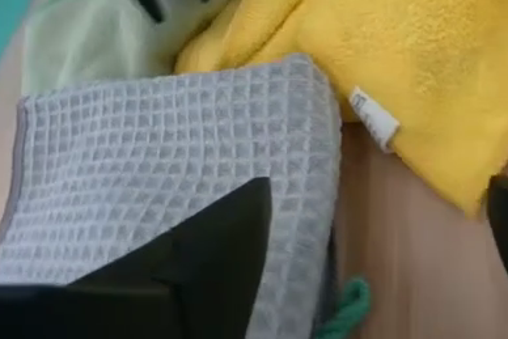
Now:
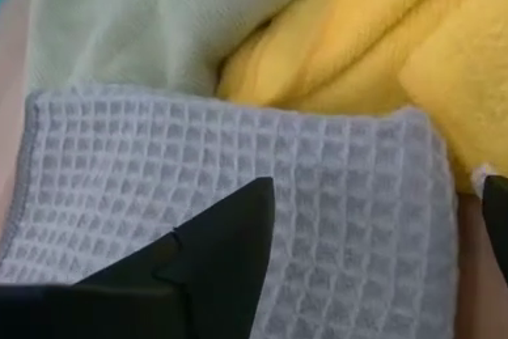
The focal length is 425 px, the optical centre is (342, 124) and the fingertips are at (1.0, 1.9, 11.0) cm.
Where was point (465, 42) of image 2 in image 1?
[334, 1]
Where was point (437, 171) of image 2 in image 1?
[317, 95]
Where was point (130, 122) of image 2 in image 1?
[97, 106]
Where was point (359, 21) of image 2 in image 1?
[270, 5]
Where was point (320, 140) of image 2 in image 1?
[230, 86]
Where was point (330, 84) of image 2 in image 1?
[253, 56]
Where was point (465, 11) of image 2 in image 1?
out of view
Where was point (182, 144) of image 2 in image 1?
[137, 114]
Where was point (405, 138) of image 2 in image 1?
[289, 72]
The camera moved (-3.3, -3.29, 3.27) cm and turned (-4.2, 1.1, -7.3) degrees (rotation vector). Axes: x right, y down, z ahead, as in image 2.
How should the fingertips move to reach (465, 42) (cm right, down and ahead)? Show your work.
Same point in image 1: (334, 1)
Lens distortion: small
Without the rotation = (334, 1) rotated by (4.2, -1.1, 7.3) degrees = (344, -34)
Parallax in x = 344 - 465 = -121 px
Pixels from centre = 344 - 342 = 2 px
Depth = (focal length * move right - pixels from centre * move ahead) / parallax = (425 * (-3.3) - 2 * 3.27) / (-121) = (-1402.5 - 6.54) / (-121) = -1409.04 / (-121) = 11.6 cm
Right of the camera = (x - centre x) * depth / focal length = (465 - 342) * 11.6 / 425 = 3.4 cm
Down from the camera = (y - centre y) * depth / focal length = (42 - 124) * 11.6 / 425 = -2.2 cm
From the fingertips = (right, down, depth) - fingertips = (3.4, -2.2, 11.6) - (1.0, 1.9, 11.0) = (2.4, -4.1, 0.6) cm
Between the fingers? no
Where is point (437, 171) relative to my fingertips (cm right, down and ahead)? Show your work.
Same point in image 1: (317, 95)
Lens distortion: small
Without the rotation = (317, 95) rotated by (4.2, -1.1, 7.3) degrees = (315, 60)
Parallax in x = 315 - 437 = -122 px
Pixels from centre = 315 - 342 = -27 px
Depth = (focal length * move right - pixels from centre * move ahead) / parallax = (425 * (-3.3) - (-27) * 3.27) / (-122) = (-1402.5 - (-88.29)) / (-122) = -1314.21 / (-122) = 10.8 cm
Right of the camera = (x - centre x) * depth / focal length = (437 - 342) * 10.8 / 425 = 2.4 cm
Down from the camera = (y - centre y) * depth / focal length = (171 - 124) * 10.8 / 425 = 1.2 cm
From the fingertips = (right, down, depth) - fingertips = (2.4, 1.2, 10.8) - (1.0, 1.9, 11.0) = (1.4, -0.7, -0.2) cm
Between the fingers? yes
